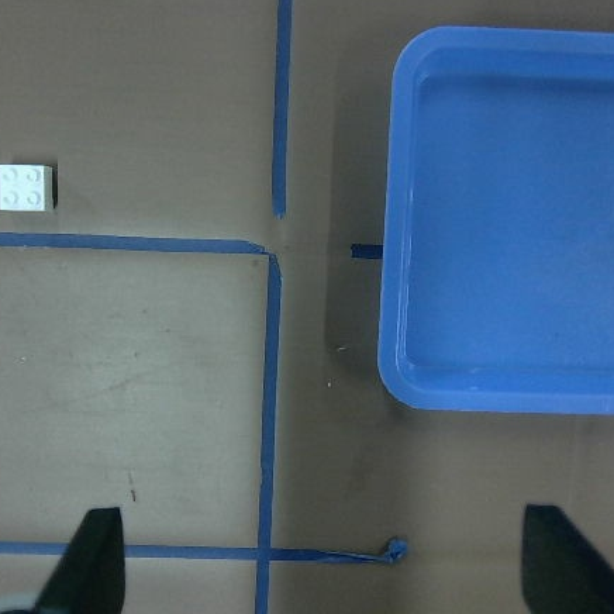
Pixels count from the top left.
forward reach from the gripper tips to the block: 31.2 centimeters.
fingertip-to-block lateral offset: Left 19.3 centimeters.
